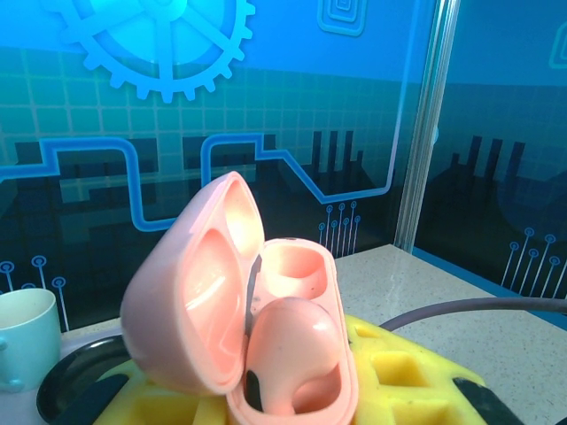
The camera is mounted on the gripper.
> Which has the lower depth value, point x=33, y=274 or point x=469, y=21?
point x=33, y=274
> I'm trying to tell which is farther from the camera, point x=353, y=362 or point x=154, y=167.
point x=154, y=167
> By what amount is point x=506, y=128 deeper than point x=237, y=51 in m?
0.142 meters
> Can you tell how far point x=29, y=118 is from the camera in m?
0.434 meters
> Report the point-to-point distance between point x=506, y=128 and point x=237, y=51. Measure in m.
0.555 meters
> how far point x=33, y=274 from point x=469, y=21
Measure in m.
0.936 meters
